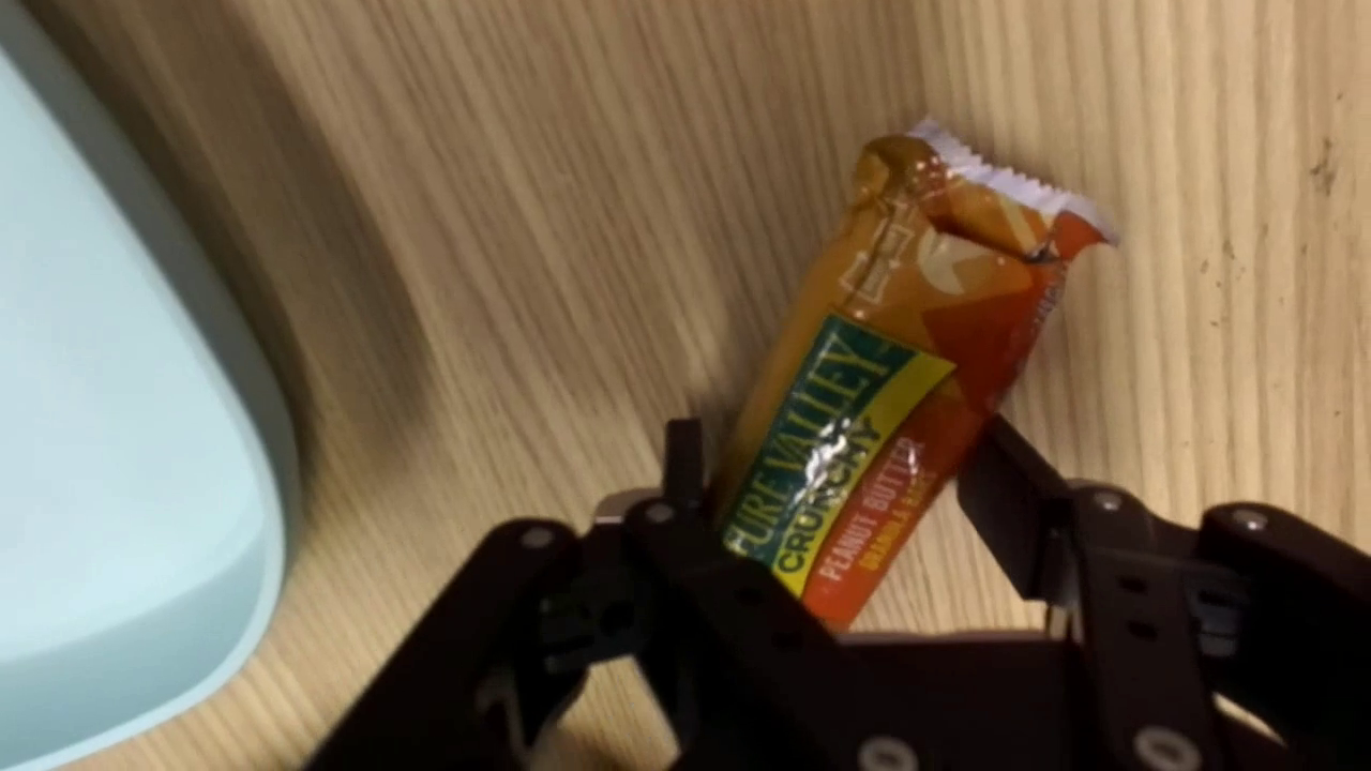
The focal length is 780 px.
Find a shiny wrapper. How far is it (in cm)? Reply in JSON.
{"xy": [890, 354], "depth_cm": 13.7}
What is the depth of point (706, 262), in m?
0.16
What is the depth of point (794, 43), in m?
0.14
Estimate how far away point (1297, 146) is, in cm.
14.6
